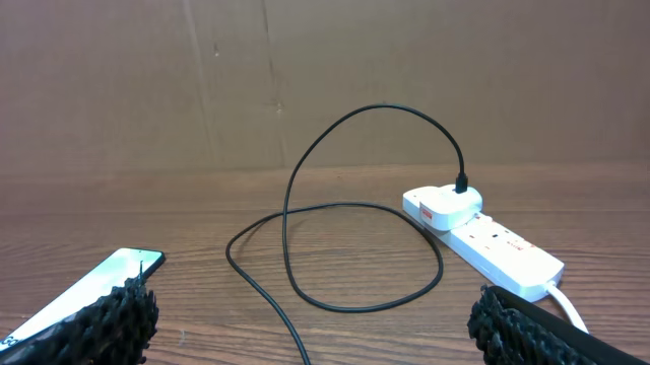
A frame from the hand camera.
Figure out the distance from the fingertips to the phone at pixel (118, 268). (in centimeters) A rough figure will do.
40 cm
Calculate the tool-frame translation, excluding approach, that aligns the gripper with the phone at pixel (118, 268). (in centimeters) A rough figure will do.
left: 25 cm and down: 19 cm
